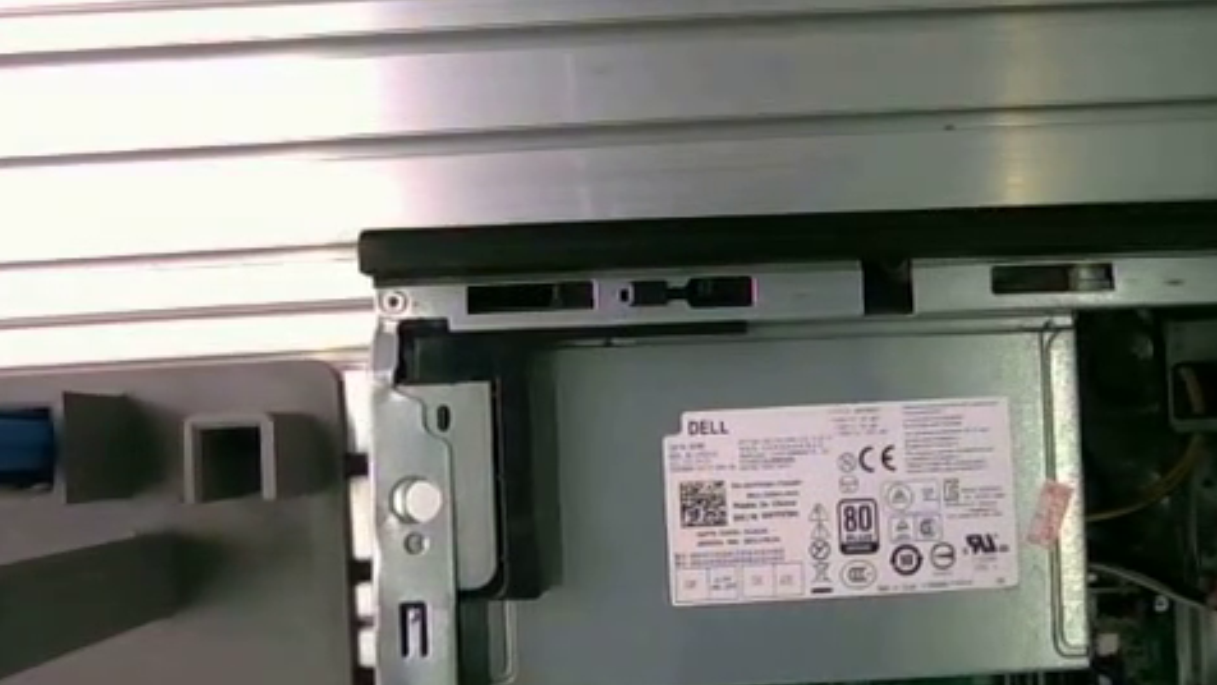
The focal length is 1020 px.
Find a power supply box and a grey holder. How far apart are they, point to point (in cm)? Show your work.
Power supply box: at (775, 538), depth ≈ 22.2 cm
Grey holder: at (164, 637), depth ≈ 36.7 cm
Difference across the image ≈ 21.6 cm
Depth difference = 36.7 - 22.2 = 14.5 cm
Distance = sqrt(difference across the image^2 + depth difference^2) = sqrt(21.6^2 + 14.5^2) = 26.0 cm
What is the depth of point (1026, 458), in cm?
22.3
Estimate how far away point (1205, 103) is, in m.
0.388
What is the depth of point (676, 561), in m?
0.221
